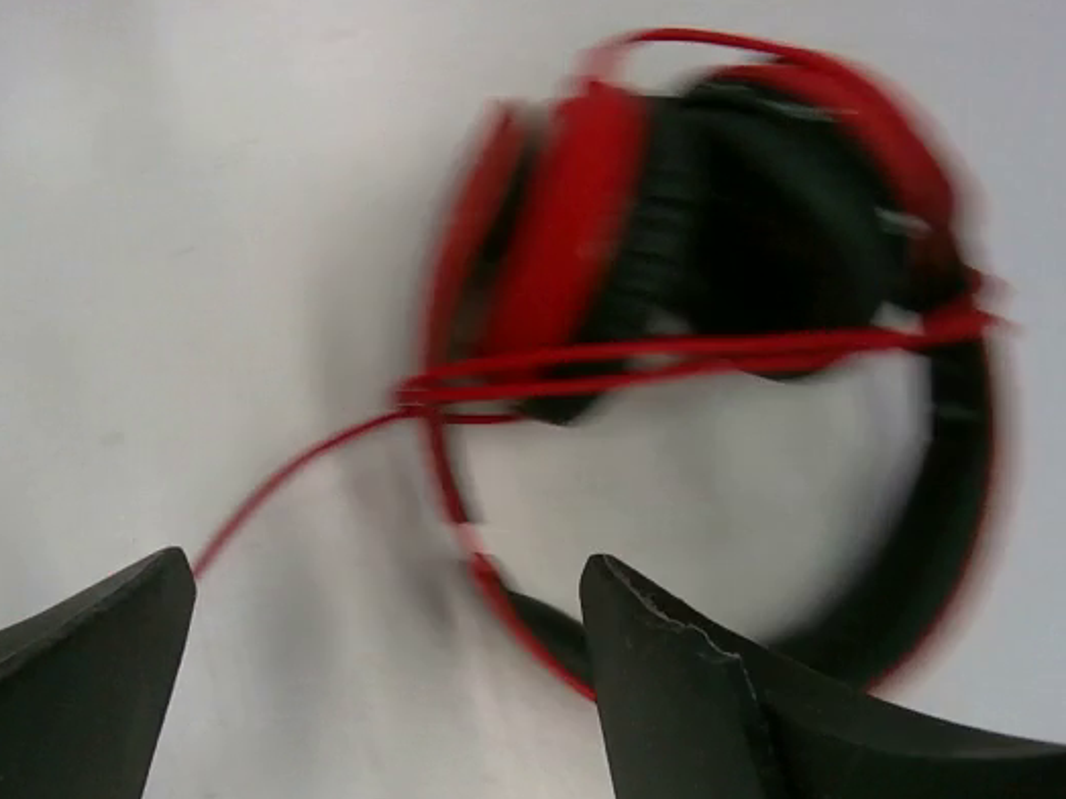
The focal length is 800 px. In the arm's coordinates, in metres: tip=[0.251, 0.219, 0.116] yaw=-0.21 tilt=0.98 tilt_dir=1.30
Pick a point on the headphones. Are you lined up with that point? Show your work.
Headphones: pixel (773, 202)
Going straight down, the gripper lands at: (366, 566)
Error right in the image: about 0.094 m
Error up in the image: about 0.088 m
Image right, in the arm's axes = (cos(yaw), sin(yaw)) = (cos(-0.21), sin(-0.21)) = (0.978, -0.208)
Image up, in the arm's axes = (-sin(yaw), cos(yaw)) = (0.208, 0.978)
Move = error right * image right + error up * image up = 0.094 * (0.978, -0.208) + 0.088 * (0.208, 0.978) = (0.110, 0.067) m
New position = tip + move = (0.251, 0.219) + (0.110, 0.067) = (0.361, 0.286) m
Length of the move = sqrt(0.110^2 + 0.067^2) = 0.129 m
Lined up (within 0.02 m)? 0.129 >= 0.02, so no
